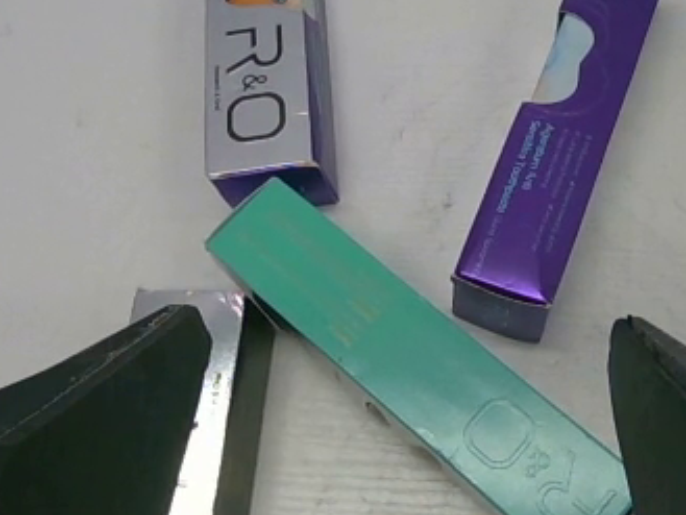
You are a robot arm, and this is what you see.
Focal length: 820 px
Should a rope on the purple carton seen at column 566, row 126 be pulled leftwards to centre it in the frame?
Yes.
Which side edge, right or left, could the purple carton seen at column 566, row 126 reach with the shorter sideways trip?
Right.
